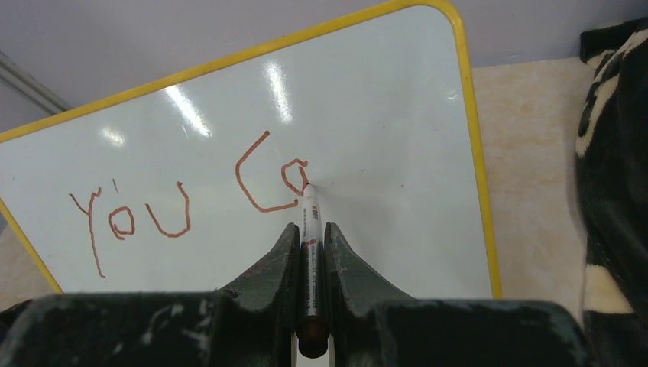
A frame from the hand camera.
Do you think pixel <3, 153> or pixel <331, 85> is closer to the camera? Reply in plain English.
The closer one is pixel <331, 85>.
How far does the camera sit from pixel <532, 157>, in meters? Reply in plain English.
It's 0.371 meters away.
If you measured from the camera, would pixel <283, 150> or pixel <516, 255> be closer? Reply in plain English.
Looks like pixel <283, 150>.
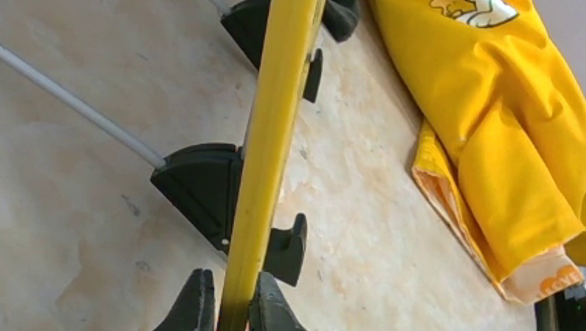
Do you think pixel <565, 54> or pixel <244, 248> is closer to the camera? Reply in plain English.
The closer one is pixel <244, 248>.
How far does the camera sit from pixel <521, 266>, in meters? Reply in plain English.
It's 0.505 meters away.
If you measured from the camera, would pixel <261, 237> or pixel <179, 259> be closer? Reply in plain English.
Looks like pixel <261, 237>.
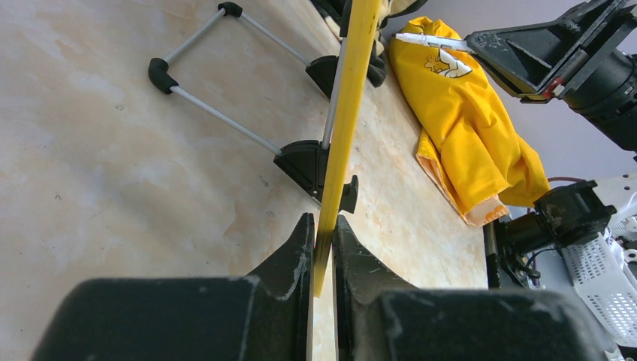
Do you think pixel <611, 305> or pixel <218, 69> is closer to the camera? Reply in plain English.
The closer one is pixel <218, 69>.
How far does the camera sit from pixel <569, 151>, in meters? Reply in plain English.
It's 0.771 meters away.
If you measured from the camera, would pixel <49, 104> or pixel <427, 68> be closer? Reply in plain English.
Looks like pixel <49, 104>.
